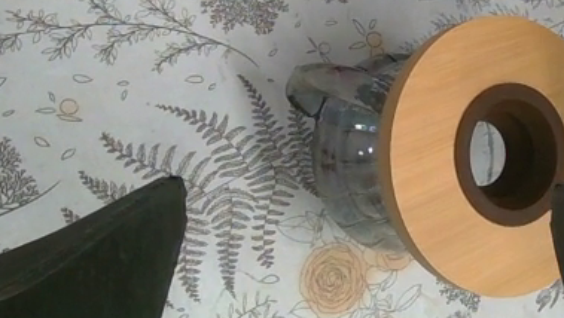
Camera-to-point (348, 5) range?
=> About 35.3 cm.
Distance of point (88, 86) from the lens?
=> Point (88, 86) sits about 31.0 cm away.
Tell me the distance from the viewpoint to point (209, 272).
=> Estimated at 32.9 cm.
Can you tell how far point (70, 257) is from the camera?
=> 10.1 cm, roughly.
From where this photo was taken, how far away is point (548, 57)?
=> About 26.7 cm.
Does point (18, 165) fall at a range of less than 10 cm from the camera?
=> No
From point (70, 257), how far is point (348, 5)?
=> I'd say 28.0 cm.
